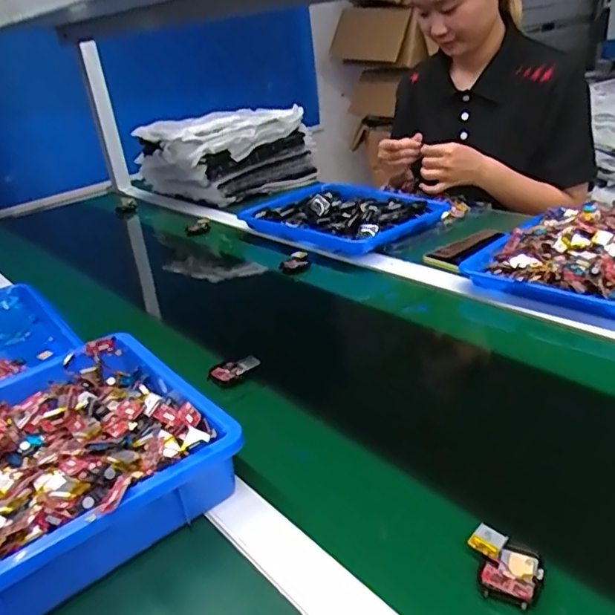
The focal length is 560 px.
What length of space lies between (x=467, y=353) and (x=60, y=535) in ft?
3.253

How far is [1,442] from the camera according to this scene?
1.509ft

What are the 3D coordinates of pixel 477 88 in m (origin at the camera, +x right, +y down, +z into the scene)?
(0.311, -0.399, 1.017)

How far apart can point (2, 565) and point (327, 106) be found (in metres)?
2.223

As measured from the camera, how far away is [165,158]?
119.0 centimetres

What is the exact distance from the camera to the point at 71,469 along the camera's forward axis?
401 millimetres

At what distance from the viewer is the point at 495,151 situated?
1031 mm

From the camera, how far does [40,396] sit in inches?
20.33

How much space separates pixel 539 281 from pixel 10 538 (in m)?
0.578

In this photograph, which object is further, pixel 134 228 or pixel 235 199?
pixel 134 228

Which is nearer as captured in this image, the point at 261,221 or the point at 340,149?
the point at 261,221

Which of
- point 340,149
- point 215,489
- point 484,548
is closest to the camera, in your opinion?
point 484,548

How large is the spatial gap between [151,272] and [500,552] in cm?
128.5

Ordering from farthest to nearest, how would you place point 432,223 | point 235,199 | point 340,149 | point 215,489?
point 340,149 → point 235,199 → point 432,223 → point 215,489

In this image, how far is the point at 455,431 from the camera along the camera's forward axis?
1.304 meters

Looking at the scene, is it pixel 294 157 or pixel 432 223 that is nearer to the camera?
pixel 432 223

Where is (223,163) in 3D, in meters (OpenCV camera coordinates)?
(-0.171, -0.291, 1.127)

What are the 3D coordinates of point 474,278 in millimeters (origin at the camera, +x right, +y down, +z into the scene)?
(216, -38, 721)

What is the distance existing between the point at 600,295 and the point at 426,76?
64.0 cm

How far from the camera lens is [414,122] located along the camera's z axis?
112.0 cm

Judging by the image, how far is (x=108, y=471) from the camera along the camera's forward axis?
40.0 centimetres

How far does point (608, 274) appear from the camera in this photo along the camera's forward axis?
63.0 centimetres

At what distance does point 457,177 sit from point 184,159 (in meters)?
0.529
